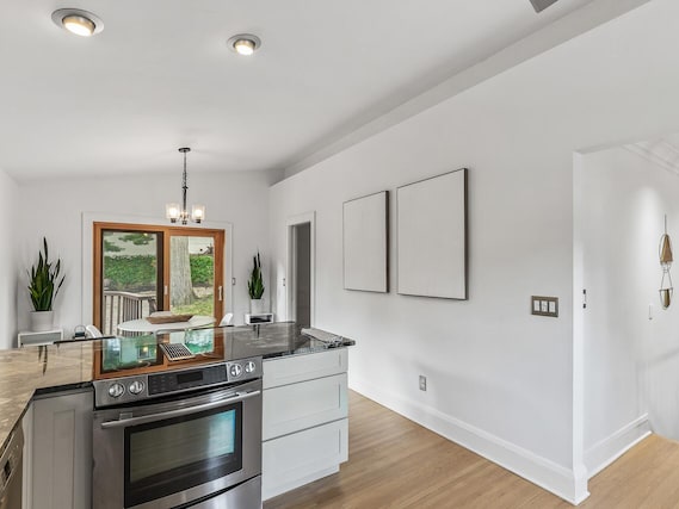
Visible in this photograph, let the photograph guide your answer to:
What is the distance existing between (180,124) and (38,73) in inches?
52.7

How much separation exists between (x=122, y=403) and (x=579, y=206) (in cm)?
255

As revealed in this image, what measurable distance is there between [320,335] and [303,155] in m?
3.53

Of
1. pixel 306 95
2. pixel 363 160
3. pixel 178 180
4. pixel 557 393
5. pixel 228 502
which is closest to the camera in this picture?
pixel 228 502

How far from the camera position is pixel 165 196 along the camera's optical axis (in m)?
5.56

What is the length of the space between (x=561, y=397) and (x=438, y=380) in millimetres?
985

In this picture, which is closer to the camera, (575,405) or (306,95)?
(575,405)

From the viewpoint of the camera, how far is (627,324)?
2.97 m

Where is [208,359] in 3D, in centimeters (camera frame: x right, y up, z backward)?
(-66, -52, -201)

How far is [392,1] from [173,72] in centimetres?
134

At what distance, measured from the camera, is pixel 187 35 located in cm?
204

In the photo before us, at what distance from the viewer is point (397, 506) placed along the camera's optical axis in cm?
223

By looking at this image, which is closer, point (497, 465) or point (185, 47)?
point (185, 47)

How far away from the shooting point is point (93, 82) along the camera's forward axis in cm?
238

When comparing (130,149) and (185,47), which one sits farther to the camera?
(130,149)

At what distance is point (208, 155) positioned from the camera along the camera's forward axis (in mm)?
4801

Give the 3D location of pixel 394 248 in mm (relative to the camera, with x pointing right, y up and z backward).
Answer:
(501, 55, -3649)

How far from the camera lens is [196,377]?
187 centimetres

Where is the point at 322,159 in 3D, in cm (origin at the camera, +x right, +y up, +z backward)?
(-22, 124, -522)

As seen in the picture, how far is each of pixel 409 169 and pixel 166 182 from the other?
3.68m

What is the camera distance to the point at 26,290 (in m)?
4.65

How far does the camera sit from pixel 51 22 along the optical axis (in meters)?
1.73

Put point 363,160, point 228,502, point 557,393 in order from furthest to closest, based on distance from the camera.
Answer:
point 363,160 → point 557,393 → point 228,502
